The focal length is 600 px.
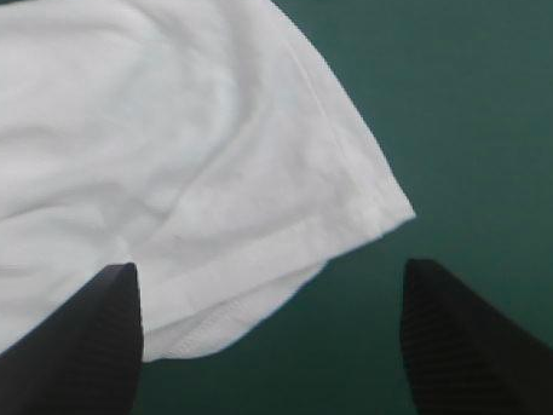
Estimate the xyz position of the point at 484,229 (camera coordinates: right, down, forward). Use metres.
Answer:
(0.092, 0.009, 0.273)

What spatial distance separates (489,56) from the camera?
25.9 centimetres

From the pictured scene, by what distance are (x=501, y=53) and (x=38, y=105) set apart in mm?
202

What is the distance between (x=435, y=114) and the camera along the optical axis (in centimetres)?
26.3

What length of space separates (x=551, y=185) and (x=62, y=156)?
0.706ft

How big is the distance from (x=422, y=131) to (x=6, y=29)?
185mm

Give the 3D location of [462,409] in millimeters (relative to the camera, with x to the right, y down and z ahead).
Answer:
(28, 30, 95)

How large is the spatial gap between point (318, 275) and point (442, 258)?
56 millimetres

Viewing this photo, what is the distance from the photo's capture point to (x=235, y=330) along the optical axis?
27.7 cm

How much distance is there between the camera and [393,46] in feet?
0.844

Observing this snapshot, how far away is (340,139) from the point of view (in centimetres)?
26.2

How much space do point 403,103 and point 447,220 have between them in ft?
0.184

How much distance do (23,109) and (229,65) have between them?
9.3cm

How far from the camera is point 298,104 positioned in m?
0.253

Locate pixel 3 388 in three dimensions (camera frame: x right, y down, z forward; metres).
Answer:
(-0.035, 0.023, 0.078)

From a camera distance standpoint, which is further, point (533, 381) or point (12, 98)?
point (12, 98)

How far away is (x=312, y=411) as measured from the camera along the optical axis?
0.941ft

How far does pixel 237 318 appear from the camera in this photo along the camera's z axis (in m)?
0.276

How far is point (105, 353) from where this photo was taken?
0.102 m

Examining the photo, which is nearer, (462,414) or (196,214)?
(462,414)

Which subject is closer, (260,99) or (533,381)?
(533,381)
